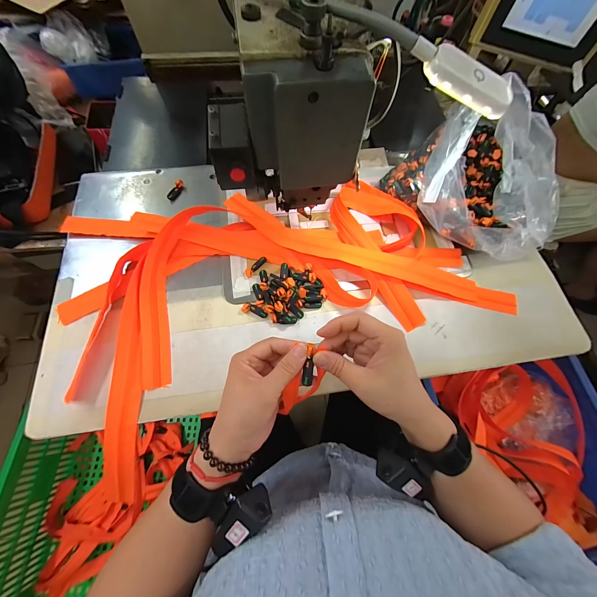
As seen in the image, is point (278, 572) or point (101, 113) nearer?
point (278, 572)

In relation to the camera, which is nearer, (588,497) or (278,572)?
(278,572)

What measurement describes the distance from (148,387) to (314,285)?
0.251 m

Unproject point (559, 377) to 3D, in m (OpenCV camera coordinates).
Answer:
(0.570, 0.172, 0.576)

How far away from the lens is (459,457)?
10.20 inches

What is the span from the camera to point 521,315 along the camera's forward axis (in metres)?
0.381

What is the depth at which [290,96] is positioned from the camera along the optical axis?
0.679 ft

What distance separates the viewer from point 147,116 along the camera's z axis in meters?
0.593

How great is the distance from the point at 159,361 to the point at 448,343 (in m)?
0.384

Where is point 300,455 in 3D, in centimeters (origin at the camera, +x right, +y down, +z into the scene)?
(0.3, 27.9, 46.8)

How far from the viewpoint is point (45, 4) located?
0.528 m

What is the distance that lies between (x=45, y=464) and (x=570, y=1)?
1305 millimetres

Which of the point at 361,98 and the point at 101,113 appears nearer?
the point at 361,98

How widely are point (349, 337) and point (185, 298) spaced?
23.7 cm

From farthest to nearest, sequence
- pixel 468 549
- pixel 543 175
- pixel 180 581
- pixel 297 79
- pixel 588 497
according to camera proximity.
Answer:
pixel 588 497
pixel 543 175
pixel 180 581
pixel 468 549
pixel 297 79

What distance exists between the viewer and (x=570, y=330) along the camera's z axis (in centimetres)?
37.5

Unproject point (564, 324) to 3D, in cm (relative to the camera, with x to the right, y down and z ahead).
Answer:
(38.0, 3.7, 37.8)

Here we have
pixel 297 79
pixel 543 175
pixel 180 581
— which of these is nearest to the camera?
pixel 297 79

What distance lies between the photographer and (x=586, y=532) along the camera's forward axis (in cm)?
52.8

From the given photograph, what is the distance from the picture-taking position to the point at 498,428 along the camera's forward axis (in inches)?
23.08

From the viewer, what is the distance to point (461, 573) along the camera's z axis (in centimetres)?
20.3

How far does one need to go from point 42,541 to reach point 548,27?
4.635 feet

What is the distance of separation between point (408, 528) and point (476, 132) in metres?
0.528
